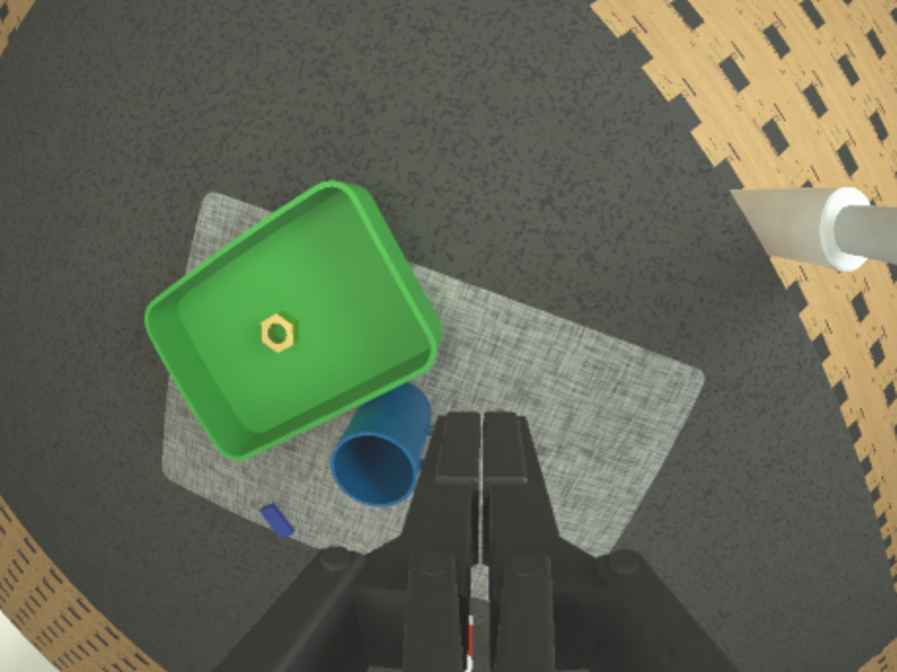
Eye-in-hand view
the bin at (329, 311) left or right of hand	left
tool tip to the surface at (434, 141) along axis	303 mm
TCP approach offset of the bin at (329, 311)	298 mm
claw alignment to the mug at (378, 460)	left: 94 mm and down: 156 mm
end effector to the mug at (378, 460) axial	255 mm
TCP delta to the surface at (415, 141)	left: 60 mm, up: 124 mm and forward: 303 mm
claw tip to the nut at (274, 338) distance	352 mm
